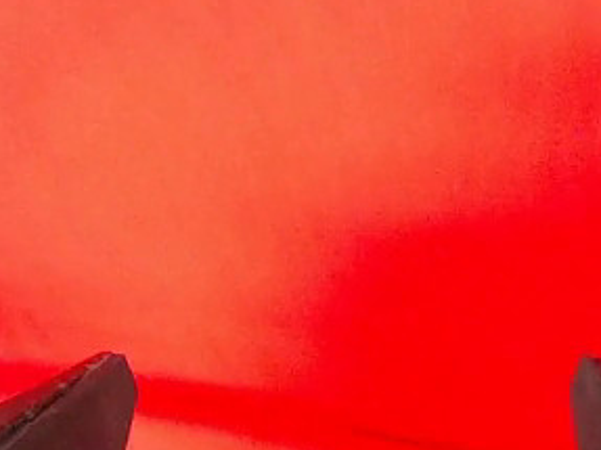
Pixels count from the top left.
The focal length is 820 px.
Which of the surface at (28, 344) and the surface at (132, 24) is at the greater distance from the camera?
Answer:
The surface at (28, 344)
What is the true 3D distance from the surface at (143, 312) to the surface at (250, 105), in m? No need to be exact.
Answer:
0.09 m
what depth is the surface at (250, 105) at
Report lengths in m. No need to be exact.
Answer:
0.25 m
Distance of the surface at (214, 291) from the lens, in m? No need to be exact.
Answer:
0.27 m
